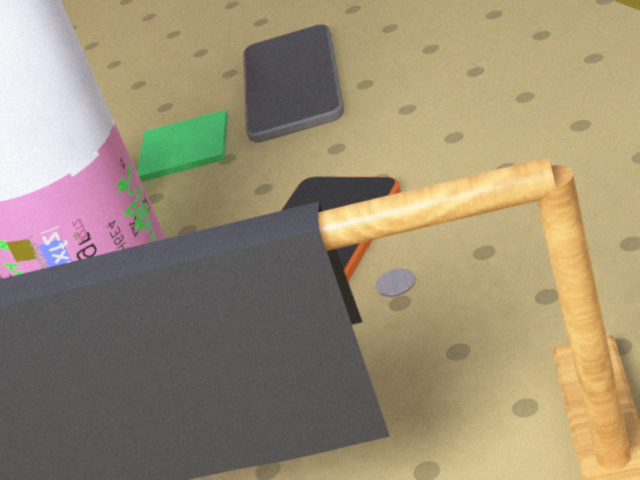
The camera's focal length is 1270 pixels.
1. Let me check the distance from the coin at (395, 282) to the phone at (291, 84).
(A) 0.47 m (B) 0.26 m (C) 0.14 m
B
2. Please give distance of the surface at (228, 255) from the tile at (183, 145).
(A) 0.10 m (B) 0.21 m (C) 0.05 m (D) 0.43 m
D
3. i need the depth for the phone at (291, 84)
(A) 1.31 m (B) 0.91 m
B
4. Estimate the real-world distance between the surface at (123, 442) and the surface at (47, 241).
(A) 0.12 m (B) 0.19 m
A
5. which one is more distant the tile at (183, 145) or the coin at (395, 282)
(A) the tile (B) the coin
A
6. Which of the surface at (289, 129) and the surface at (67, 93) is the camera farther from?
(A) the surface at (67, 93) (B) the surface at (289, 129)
B
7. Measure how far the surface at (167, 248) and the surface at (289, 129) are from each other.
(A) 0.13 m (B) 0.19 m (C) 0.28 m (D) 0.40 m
D
